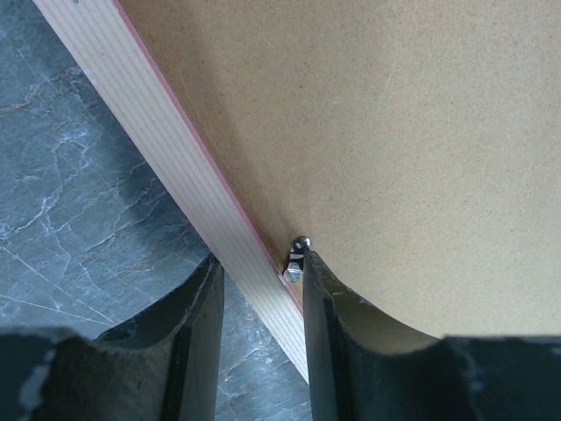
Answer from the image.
Question: Please determine how far apart the surface at (443, 283) and the surface at (457, 160) are. Use inches. Reply in plain English.
Answer: The estimated distance from the surface at (457, 160) to the surface at (443, 283) is 2.7 inches.

Question: Estimate depth: the surface at (82, 241). Use inches. Reply in plain English.
Answer: The camera depth at the surface at (82, 241) is 5.5 inches.

Question: need distance the surface at (213, 270) to the surface at (234, 41)
Use inches. Reply in plain English.
Answer: Measured point to point, the surface at (213, 270) and the surface at (234, 41) are 2.7 inches apart.

Question: The surface at (82, 241) and the surface at (62, 181): distance, in inches? Reply in plain English.
Answer: The actual distance between the surface at (82, 241) and the surface at (62, 181) is close to 1.0 inches.

Question: Can you tell how far the surface at (228, 312) is from the camera, in inches? Reply in plain English.
Answer: The distance between the lens and the surface at (228, 312) is 6.9 inches.

Question: Depth reading at the surface at (443, 283), in inches? Reply in plain English.
Answer: From where the picture was taken, the surface at (443, 283) is about 7.7 inches away.

